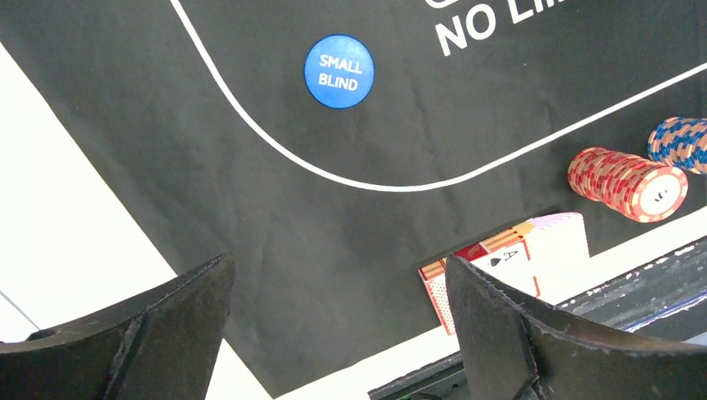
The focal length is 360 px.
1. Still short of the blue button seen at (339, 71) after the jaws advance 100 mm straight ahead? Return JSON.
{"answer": true}
